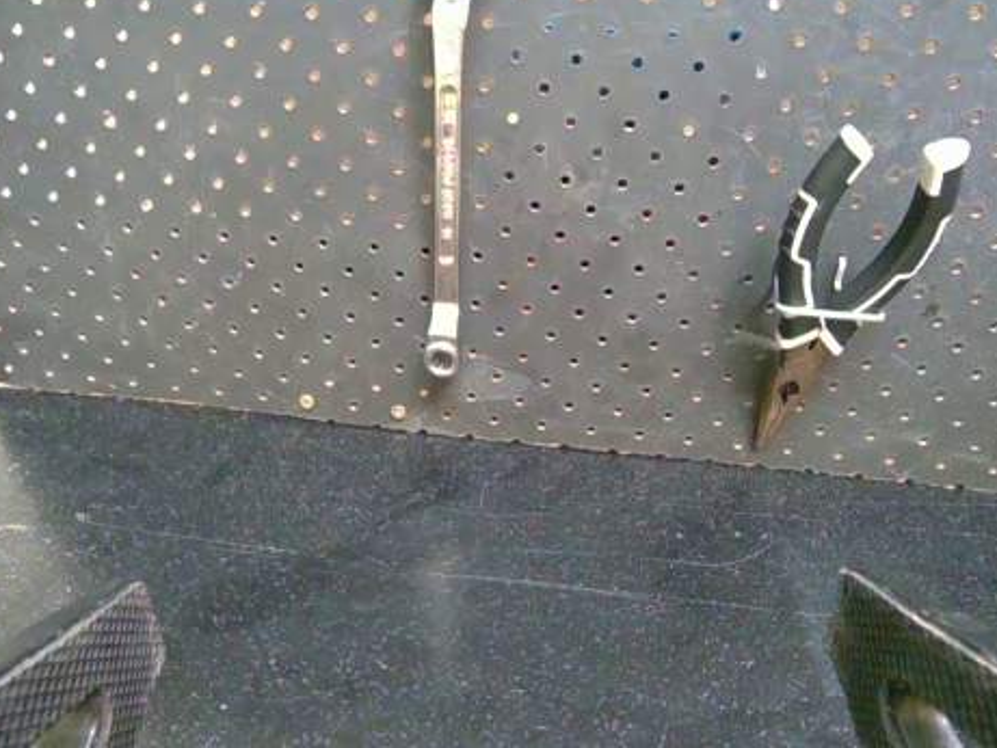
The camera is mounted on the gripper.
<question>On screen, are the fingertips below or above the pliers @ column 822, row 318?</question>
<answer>Below.</answer>
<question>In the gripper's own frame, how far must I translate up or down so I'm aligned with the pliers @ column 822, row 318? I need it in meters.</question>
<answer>down 0.045</answer>
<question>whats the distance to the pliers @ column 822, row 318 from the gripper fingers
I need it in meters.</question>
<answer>0.260</answer>
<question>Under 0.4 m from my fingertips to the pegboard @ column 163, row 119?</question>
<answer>Yep.</answer>
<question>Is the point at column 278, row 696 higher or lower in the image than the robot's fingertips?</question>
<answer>Lower.</answer>
